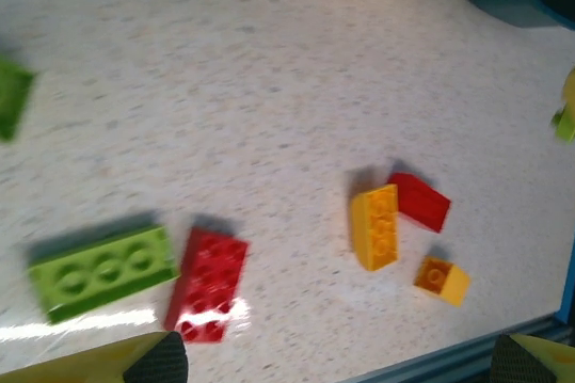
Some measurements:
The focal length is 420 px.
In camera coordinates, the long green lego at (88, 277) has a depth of 20.3 centimeters.
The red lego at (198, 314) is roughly 3.3 centimeters across.
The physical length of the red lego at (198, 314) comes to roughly 6.5 centimeters.
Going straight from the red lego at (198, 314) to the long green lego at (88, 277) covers 6.1 centimeters.
